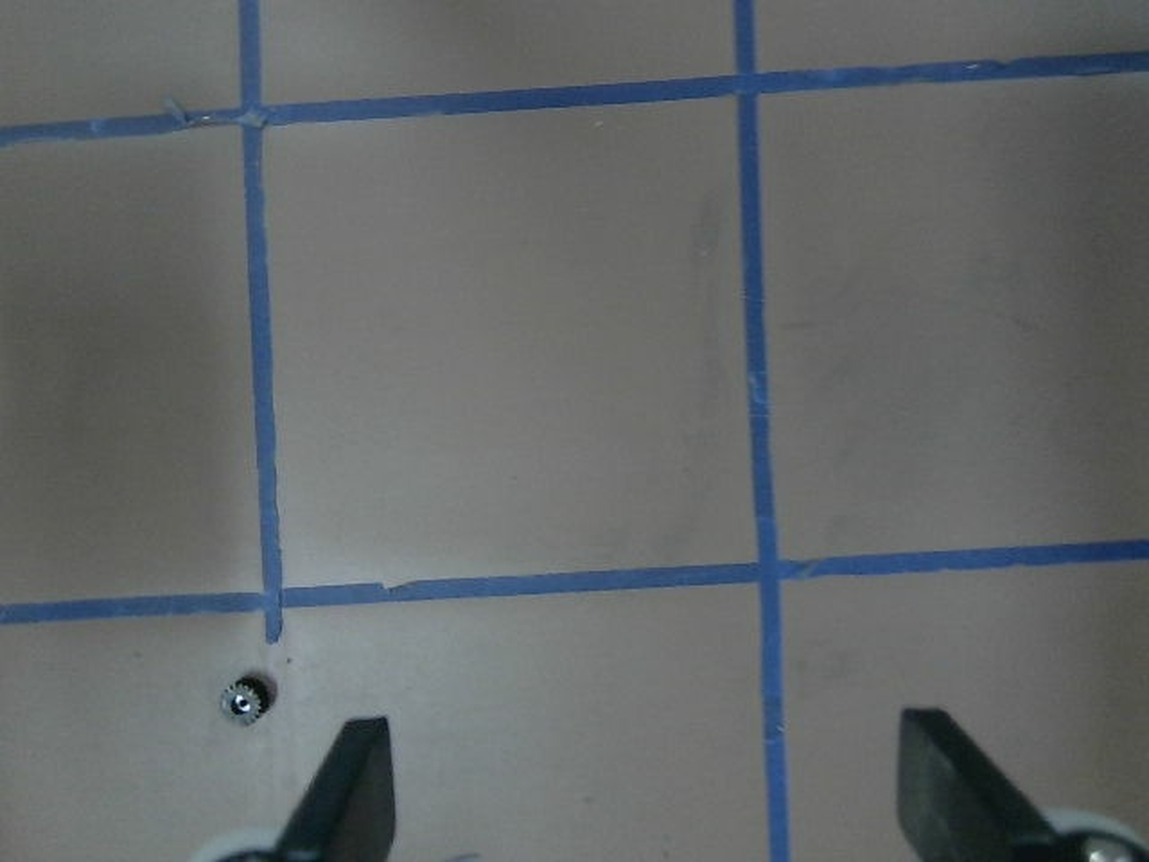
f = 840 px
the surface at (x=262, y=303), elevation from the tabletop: 0.0 cm.
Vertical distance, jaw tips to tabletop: 25.3 cm.
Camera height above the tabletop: 41.2 cm.
